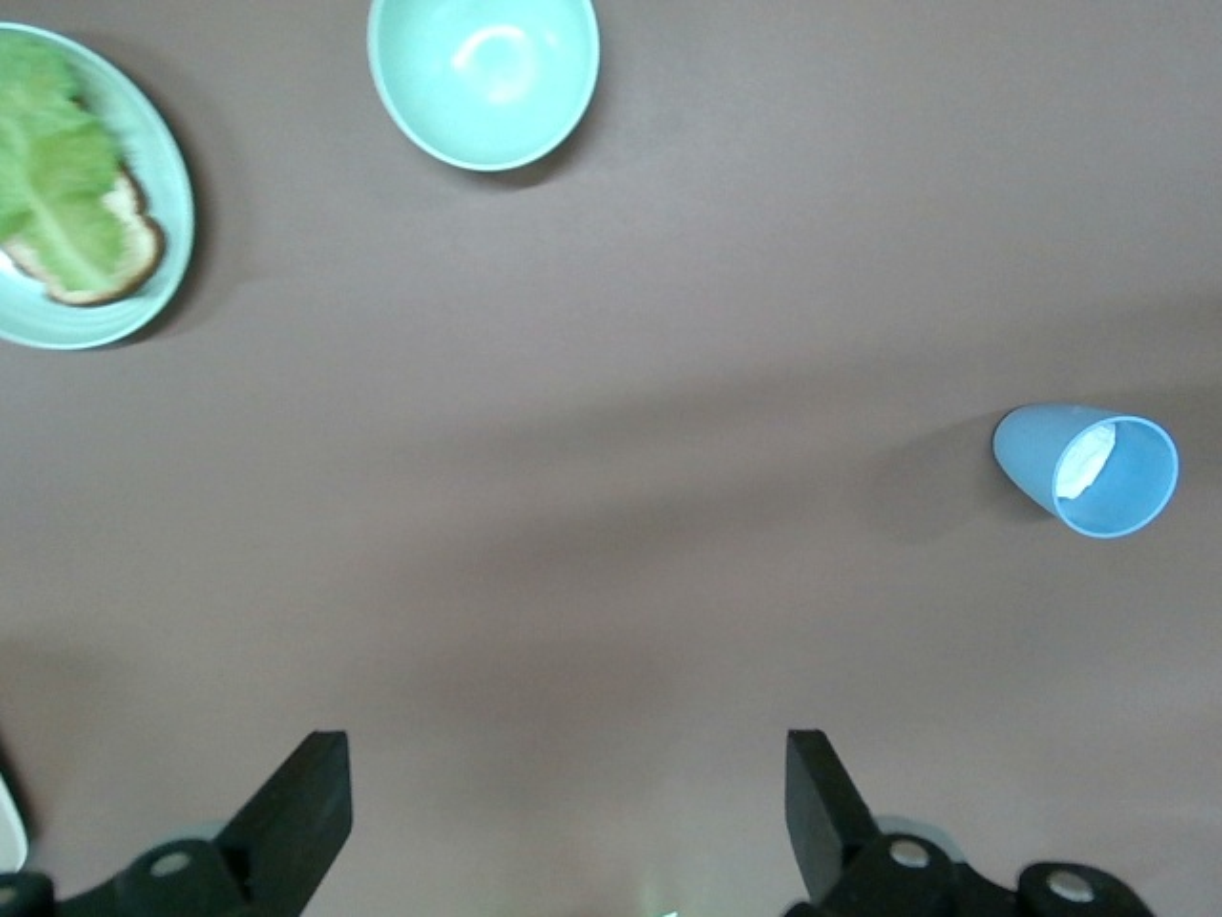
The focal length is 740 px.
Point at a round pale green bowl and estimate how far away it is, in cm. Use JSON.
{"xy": [484, 73], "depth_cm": 47.3}
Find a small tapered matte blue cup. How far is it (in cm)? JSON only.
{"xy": [1085, 470], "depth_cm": 51.5}
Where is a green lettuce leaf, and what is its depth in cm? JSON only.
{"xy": [60, 144], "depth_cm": 46.1}
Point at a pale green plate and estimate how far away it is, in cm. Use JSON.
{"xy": [163, 182], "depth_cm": 49.0}
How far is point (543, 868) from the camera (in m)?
0.656
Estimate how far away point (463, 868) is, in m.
0.656
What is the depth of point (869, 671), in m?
0.603
